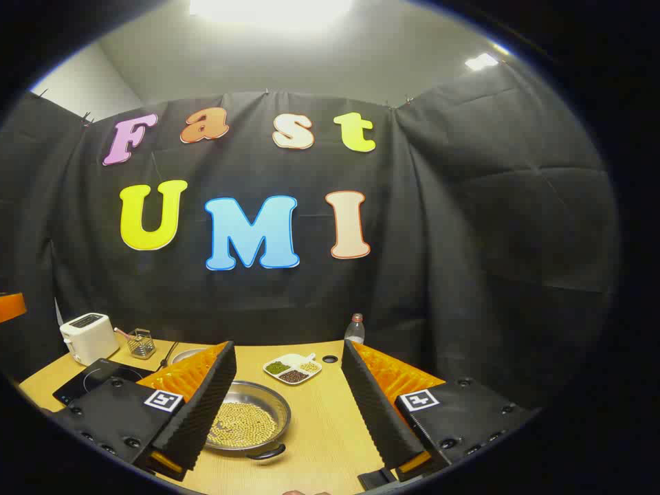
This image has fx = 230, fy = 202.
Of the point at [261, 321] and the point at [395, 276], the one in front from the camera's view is the point at [261, 321].
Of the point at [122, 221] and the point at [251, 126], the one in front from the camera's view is the point at [122, 221].
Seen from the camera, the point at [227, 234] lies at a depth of 75 cm.
